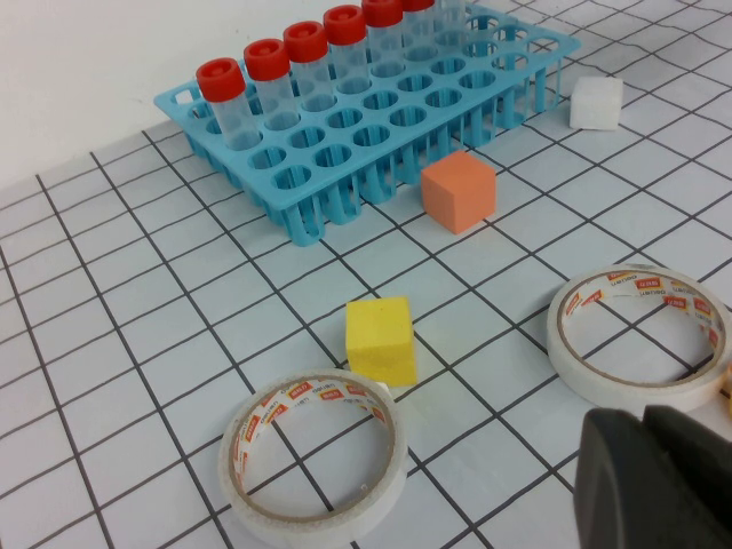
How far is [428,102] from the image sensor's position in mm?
511

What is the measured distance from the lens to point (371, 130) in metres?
0.49

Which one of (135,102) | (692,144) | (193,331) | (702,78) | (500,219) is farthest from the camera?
(135,102)

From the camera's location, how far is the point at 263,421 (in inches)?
14.41

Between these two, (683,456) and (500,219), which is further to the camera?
(500,219)

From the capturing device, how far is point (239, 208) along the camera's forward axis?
0.52 metres

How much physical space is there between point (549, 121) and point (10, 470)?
17.25 inches

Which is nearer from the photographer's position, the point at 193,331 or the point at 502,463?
the point at 502,463

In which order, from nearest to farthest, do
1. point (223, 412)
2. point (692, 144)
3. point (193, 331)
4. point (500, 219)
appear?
point (223, 412), point (193, 331), point (500, 219), point (692, 144)

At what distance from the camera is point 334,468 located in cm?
34.5

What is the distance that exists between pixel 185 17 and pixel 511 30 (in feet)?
0.91

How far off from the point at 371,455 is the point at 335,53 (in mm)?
294

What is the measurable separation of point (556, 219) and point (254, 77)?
223 millimetres

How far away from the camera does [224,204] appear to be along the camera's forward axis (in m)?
0.53

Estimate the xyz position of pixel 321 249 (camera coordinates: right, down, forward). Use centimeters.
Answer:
(-3.1, -2.1, 47.1)

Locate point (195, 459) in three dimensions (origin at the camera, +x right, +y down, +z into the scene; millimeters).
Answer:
(-89, 92, 361)

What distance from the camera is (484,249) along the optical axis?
449mm

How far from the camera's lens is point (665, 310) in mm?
390

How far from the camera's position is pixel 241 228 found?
1.645 ft

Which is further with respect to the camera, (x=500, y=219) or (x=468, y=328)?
(x=500, y=219)

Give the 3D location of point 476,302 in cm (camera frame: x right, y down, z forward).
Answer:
(6.5, 1.3, 41.5)

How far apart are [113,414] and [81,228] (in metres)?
0.19

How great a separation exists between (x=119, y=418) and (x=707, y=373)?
0.31m
